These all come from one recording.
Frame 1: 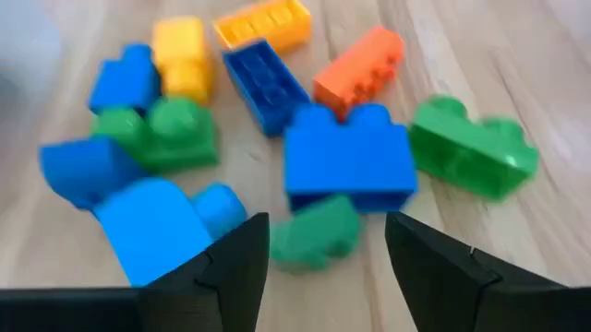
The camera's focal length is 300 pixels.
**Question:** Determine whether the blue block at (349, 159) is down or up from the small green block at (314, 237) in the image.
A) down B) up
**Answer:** B

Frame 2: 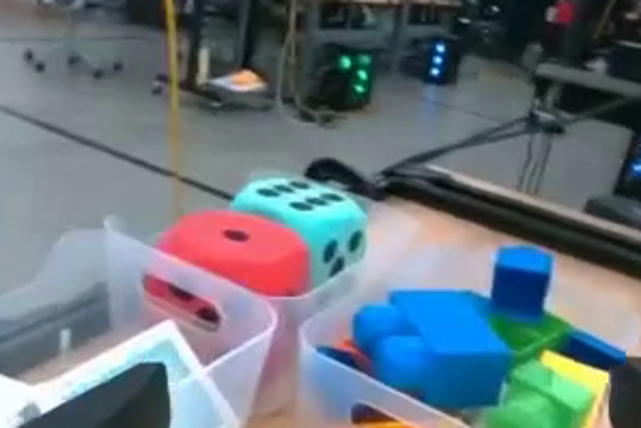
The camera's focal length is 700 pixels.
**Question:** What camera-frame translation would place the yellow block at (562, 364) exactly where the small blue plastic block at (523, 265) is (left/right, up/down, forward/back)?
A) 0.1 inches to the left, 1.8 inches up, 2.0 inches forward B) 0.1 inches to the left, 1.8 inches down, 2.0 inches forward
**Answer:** A

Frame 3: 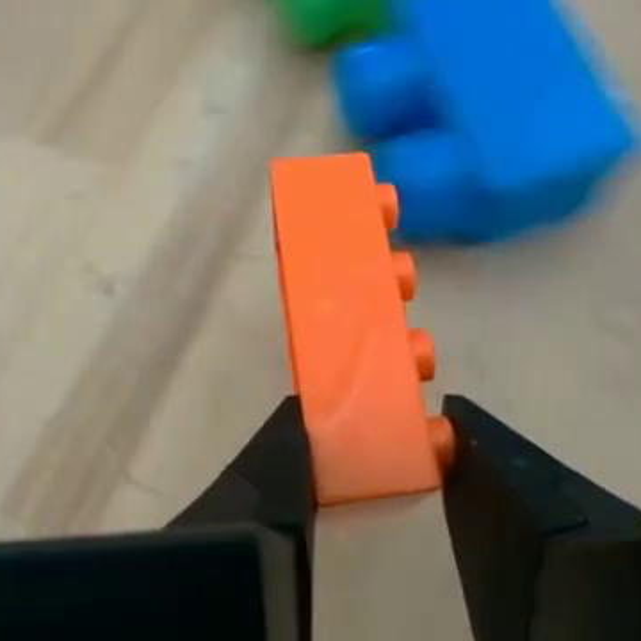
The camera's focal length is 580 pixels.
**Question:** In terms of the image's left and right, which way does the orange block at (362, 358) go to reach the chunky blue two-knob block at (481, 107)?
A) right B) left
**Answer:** A

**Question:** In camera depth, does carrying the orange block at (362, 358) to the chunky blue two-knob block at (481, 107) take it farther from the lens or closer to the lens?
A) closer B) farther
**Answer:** B

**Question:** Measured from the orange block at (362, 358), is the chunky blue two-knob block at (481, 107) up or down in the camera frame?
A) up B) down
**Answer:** A

